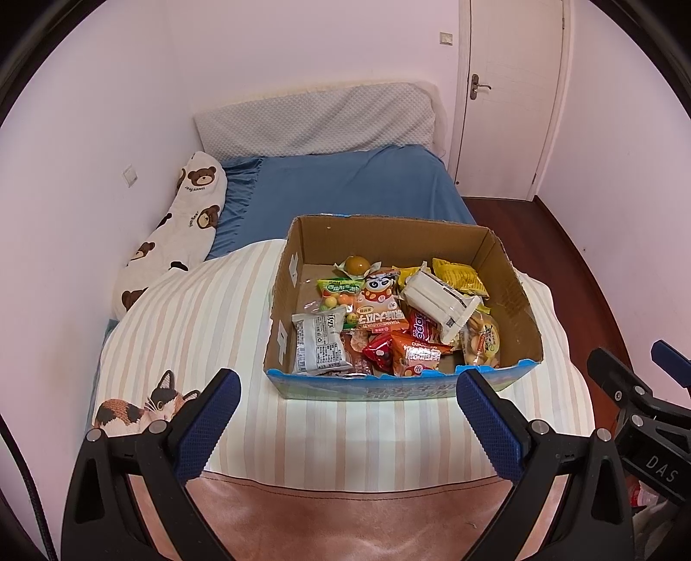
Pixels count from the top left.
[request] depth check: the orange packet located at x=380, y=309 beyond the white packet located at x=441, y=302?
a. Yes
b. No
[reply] a
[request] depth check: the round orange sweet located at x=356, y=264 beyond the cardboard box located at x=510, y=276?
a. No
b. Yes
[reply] b
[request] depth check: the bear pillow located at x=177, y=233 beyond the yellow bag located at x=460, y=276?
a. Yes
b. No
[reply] a
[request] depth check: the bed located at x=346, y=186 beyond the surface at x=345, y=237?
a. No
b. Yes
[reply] b
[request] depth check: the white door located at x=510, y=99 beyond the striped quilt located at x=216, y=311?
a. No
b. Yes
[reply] b
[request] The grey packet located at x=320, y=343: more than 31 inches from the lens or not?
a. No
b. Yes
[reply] a
